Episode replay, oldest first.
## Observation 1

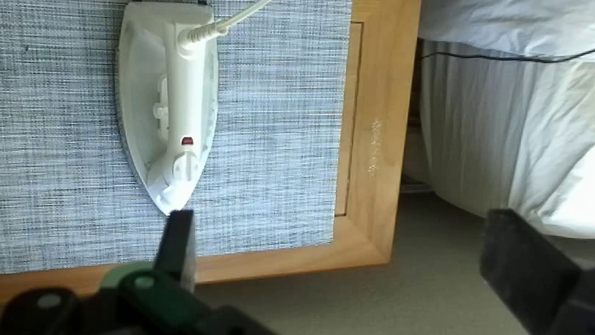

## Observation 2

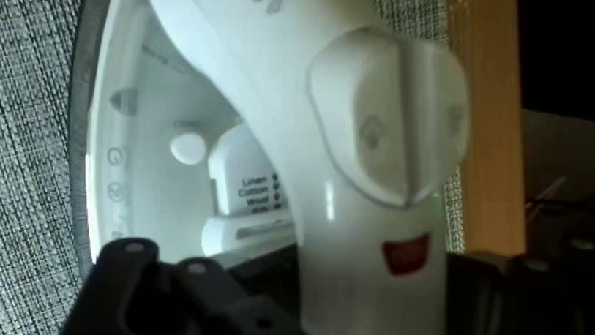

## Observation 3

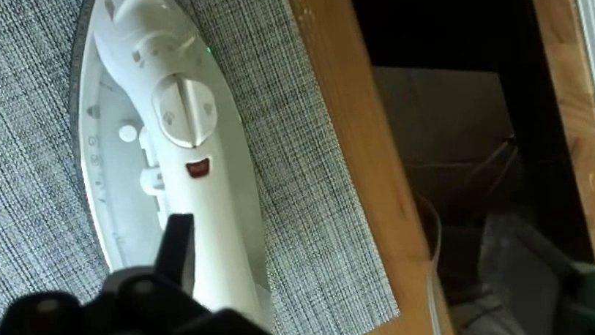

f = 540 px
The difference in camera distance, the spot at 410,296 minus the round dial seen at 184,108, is twenty-three centimetres.
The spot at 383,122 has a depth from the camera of forty-three centimetres.
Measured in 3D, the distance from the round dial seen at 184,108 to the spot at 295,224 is nineteen centimetres.
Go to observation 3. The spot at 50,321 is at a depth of ten centimetres.
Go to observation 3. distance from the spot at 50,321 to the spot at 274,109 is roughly thirty centimetres
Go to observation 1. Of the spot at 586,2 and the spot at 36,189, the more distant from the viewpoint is the spot at 586,2.
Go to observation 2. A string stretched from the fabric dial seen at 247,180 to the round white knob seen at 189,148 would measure three centimetres.
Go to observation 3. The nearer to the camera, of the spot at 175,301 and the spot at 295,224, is the spot at 175,301.
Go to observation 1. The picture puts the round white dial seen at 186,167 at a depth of fifty-three centimetres.
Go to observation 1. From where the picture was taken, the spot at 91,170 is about sixty centimetres away.
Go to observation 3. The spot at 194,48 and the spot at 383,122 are twenty centimetres apart.
